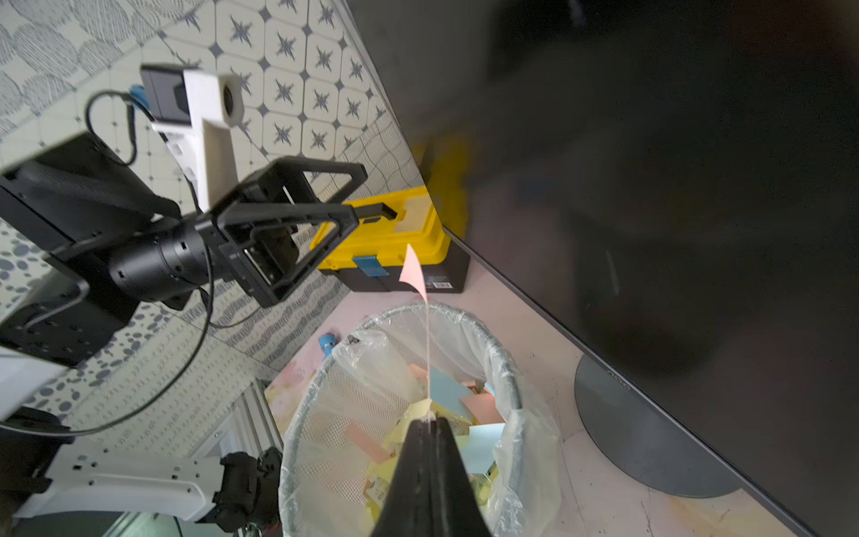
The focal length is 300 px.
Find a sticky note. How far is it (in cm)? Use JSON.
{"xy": [475, 444], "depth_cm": 33.5}
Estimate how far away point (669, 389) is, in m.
0.23
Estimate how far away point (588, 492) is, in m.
0.39
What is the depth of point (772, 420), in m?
0.16
